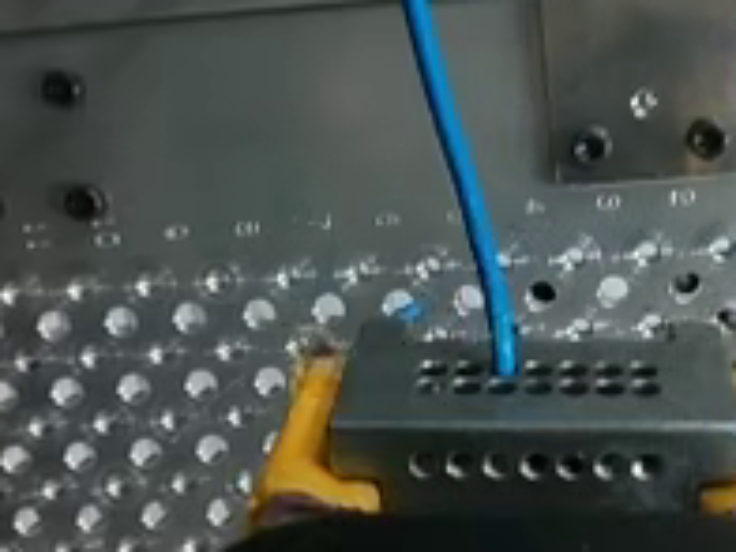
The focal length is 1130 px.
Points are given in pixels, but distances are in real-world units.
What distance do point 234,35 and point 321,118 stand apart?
1.21 inches

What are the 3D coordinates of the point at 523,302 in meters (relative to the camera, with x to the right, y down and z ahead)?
(0.043, 0.007, 0.314)

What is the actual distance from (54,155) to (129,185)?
2.2cm

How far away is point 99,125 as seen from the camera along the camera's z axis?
12.93 inches

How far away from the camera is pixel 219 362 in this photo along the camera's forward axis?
0.335m

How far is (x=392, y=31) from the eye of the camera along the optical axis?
12.06 inches

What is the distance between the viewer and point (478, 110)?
0.309m

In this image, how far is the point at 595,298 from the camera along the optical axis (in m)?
0.312

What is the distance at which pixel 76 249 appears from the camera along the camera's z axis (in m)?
0.337

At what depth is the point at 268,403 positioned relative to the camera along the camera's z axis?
13.14 inches

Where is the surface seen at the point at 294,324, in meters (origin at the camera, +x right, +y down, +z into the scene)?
(-0.021, 0.014, 0.328)

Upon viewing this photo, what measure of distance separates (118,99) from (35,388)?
89 millimetres

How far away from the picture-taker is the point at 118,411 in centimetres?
34.5

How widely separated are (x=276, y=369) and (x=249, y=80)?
0.265ft

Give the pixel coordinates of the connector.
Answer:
[527,422]
